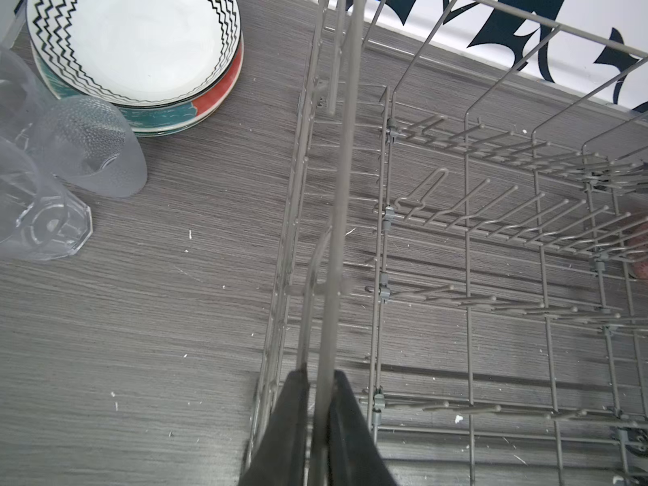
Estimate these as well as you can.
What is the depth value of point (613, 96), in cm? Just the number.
53.7
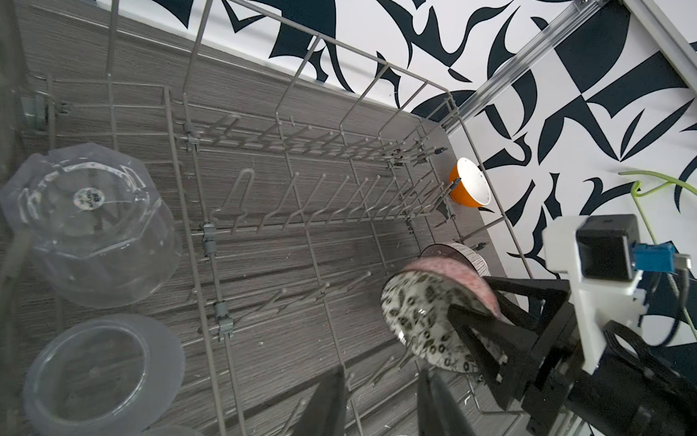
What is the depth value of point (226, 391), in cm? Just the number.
29.4
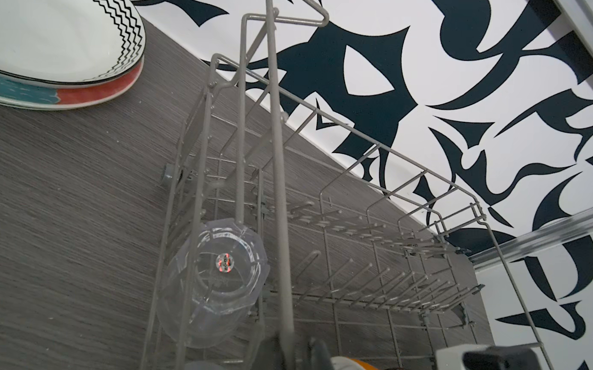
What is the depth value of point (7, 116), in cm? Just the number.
28.2
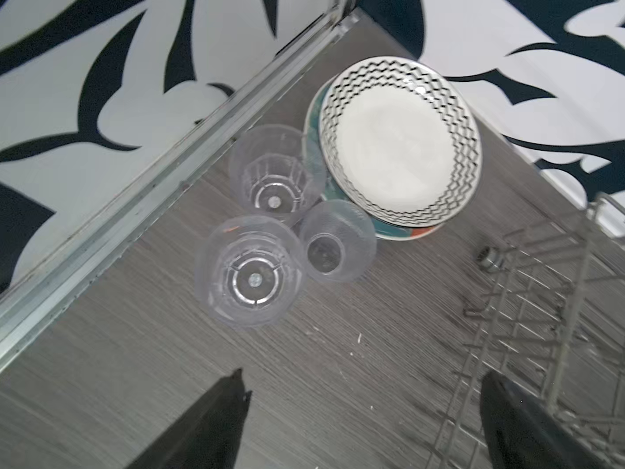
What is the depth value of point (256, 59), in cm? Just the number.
42.2
